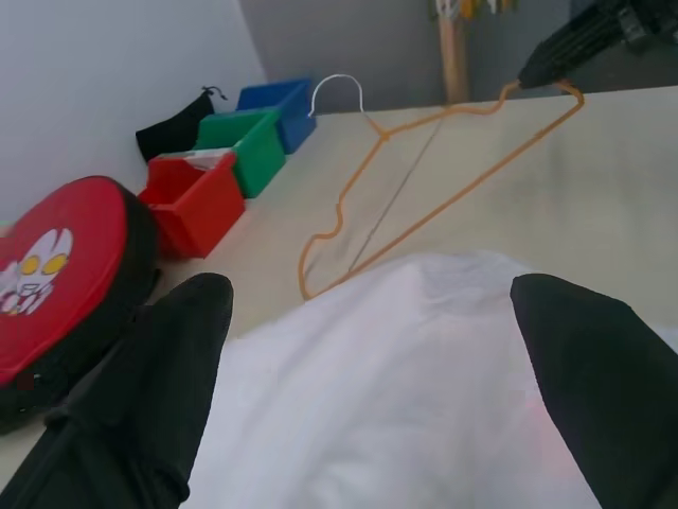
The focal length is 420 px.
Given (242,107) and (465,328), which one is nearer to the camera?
(465,328)

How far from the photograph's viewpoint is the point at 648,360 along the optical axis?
0.213 feet

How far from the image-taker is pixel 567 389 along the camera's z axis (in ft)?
0.260

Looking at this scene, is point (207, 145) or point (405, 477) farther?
point (207, 145)

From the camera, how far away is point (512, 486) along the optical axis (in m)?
0.206

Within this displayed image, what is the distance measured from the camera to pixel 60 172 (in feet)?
1.666

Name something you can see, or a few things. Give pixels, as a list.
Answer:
- thin orange-tan wire hanger (384, 134)

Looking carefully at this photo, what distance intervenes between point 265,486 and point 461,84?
57.2 cm

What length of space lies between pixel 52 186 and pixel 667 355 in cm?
60.0

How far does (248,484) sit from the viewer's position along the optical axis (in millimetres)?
238

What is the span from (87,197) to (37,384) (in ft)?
0.560

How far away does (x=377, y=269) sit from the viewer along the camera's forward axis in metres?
0.316

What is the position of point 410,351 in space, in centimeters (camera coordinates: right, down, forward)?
(4.6, 6.1, 26.6)

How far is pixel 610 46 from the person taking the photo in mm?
290

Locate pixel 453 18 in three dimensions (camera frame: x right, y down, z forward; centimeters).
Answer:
(13.7, -28.4, 49.3)

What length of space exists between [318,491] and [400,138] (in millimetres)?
446

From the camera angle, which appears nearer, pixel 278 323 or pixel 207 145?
pixel 278 323

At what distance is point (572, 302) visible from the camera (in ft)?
0.267
